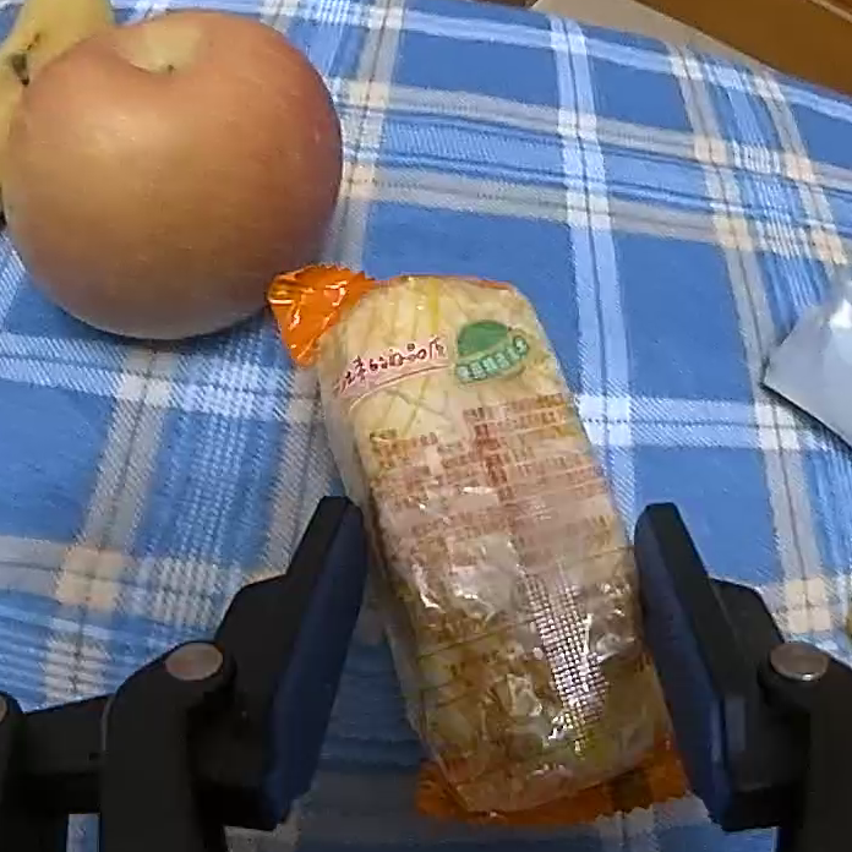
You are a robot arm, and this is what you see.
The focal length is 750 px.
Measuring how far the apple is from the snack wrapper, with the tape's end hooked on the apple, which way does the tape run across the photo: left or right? Right
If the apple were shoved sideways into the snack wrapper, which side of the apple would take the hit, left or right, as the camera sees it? Right
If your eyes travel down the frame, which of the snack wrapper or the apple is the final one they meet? The snack wrapper
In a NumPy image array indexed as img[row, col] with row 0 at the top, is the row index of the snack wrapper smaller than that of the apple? No
